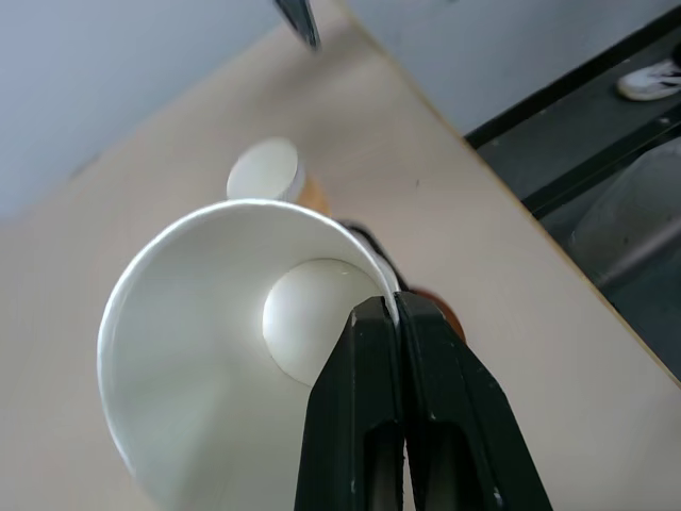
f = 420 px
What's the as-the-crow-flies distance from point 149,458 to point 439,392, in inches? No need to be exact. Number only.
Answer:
3
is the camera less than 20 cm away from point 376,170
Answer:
no
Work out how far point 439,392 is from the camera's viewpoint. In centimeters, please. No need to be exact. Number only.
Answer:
6
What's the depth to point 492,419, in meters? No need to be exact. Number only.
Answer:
0.06
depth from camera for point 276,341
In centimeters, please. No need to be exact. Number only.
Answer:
15
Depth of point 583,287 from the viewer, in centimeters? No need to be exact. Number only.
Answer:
29
